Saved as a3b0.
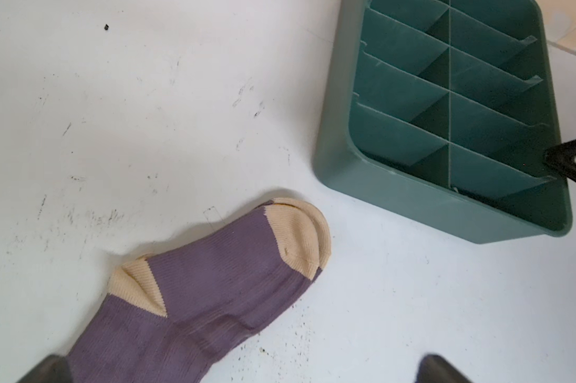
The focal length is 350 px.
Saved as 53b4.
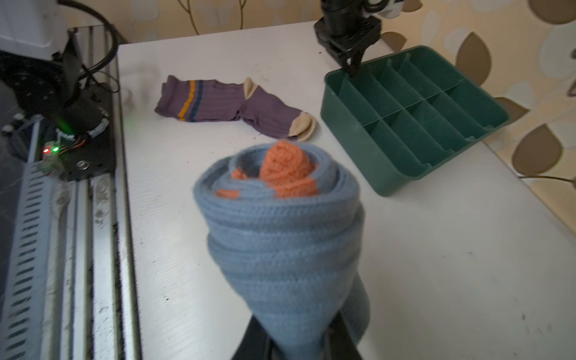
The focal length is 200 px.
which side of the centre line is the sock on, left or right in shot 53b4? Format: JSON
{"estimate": "left"}

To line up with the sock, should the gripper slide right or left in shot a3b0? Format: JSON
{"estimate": "left"}

